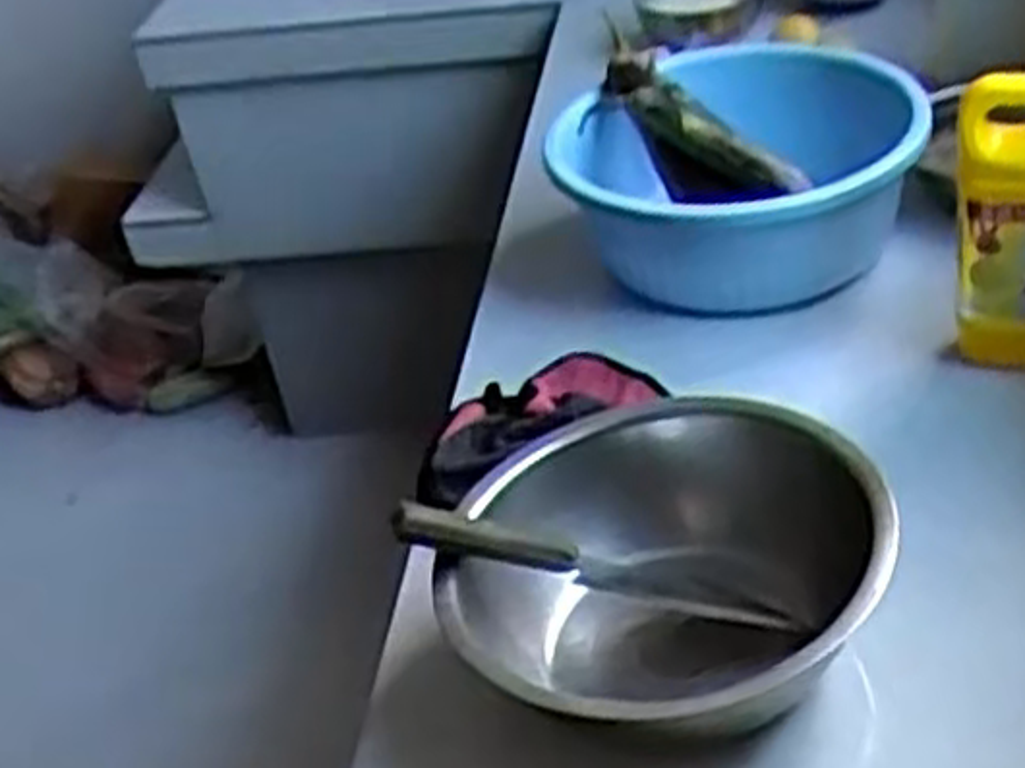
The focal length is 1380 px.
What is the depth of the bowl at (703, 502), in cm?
83.7
